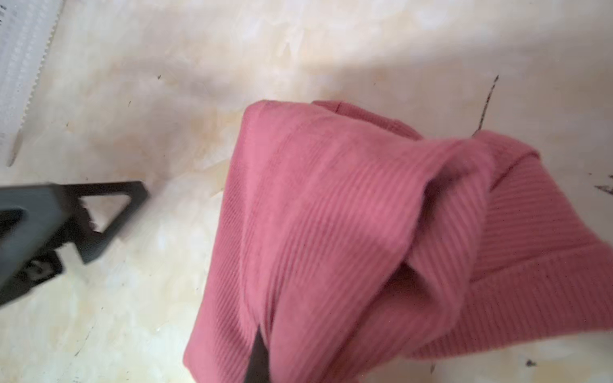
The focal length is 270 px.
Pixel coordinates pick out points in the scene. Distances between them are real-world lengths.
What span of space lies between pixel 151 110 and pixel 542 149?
305mm

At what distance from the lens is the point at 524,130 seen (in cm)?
14.3

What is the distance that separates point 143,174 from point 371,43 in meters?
0.227

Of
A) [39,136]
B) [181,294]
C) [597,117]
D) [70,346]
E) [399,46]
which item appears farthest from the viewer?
[39,136]

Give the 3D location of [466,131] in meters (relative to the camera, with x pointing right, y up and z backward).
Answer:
(0.085, 0.030, -0.152)

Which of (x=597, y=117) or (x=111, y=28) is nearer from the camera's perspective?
(x=597, y=117)

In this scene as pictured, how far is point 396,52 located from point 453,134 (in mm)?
62

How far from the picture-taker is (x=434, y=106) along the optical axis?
0.161 m

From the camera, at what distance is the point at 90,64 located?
13.07 inches

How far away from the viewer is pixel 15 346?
0.291 metres

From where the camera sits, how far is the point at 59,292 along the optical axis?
27.5cm

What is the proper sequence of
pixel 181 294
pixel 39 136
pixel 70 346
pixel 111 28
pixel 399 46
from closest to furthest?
pixel 399 46, pixel 181 294, pixel 70 346, pixel 111 28, pixel 39 136

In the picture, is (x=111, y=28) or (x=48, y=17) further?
(x=48, y=17)

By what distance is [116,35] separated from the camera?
31.9 cm

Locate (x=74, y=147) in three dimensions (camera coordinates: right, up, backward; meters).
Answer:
(-0.289, 0.051, -0.314)

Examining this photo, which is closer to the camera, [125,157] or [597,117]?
[597,117]

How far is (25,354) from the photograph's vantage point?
0.281 metres

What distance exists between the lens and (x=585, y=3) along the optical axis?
0.142 m

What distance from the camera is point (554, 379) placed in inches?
4.88

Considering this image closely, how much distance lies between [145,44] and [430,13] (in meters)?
0.287

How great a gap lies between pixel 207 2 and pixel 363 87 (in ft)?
0.627

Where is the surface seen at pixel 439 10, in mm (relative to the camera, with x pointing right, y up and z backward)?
(79, 102, -169)

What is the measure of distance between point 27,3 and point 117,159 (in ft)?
0.974
